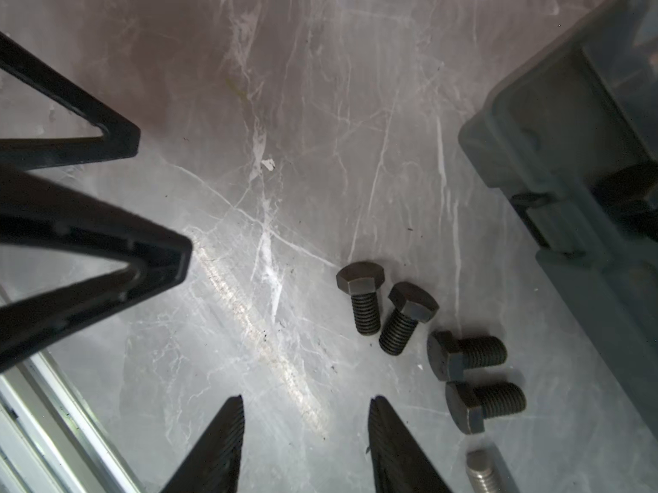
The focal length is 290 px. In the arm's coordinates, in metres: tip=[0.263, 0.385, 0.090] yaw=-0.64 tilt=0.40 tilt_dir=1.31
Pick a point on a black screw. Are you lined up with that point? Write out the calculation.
Black screw: at (453, 354)
Spot straight below the gripper: (322, 327)
Offset right in the picture ≈ 0.064 m
Offset up in the picture ≈ -0.002 m
Picture right, in the arm's axes = (cos(yaw), sin(yaw)) = (cos(-0.64), sin(-0.64)) = (0.802, -0.597)
Picture up, in the arm's axes = (-sin(yaw), cos(yaw)) = (0.597, 0.802)
Move = offset right × picture right + offset up × picture up = 0.064 × (0.802, -0.597) + (-0.002) × (0.597, 0.802) = (0.050, -0.040) m
Goal = tip + move = (0.263, 0.385) + (0.050, -0.040) = (0.313, 0.345) m
Length of the move = √(0.050² + (-0.040)²) = 0.064 m
Lined up (within 0.02 m)? 0.064 ≥ 0.02, so no
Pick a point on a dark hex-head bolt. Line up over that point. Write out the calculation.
Dark hex-head bolt: at (415, 306)
Spot straight below the gripper: (322, 327)
Offset right in the picture ≈ 0.046 m
Offset up in the picture ≈ 0.020 m
Picture right, in the arm's axes = (cos(yaw), sin(yaw)) = (cos(-0.64), sin(-0.64)) = (0.802, -0.597)
Picture up, in the arm's axes = (-sin(yaw), cos(yaw)) = (0.597, 0.802)
Move = offset right × picture right + offset up × picture up = 0.046 × (0.802, -0.597) + 0.020 × (0.597, 0.802) = (0.049, -0.011) m
Goal = tip + move = (0.263, 0.385) + (0.049, -0.011) = (0.312, 0.374) m
Length of the move = √(0.049² + (-0.011)²) = 0.050 m
Already lined up (within 0.02 m)? 0.050 ≥ 0.02, so no
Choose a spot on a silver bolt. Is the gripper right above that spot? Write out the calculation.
Silver bolt: at (484, 478)
Spot straight below the gripper: (322, 327)
Offset right in the picture ≈ 0.085 m
Offset up in the picture ≈ -0.067 m
Picture right, in the arm's axes = (cos(yaw), sin(yaw)) = (cos(-0.64), sin(-0.64)) = (0.802, -0.597)
Picture up, in the arm's axes = (-sin(yaw), cos(yaw)) = (0.597, 0.802)
Move = offset right × picture right + offset up × picture up = 0.085 × (0.802, -0.597) + (-0.067) × (0.597, 0.802) = (0.028, -0.104) m
Goal = tip + move = (0.263, 0.385) + (0.028, -0.104) = (0.291, 0.281) m
Length of the move = √(0.028² + (-0.104)²) = 0.108 m
Lined up (within 0.02 m)? 0.108 ≥ 0.02, so no
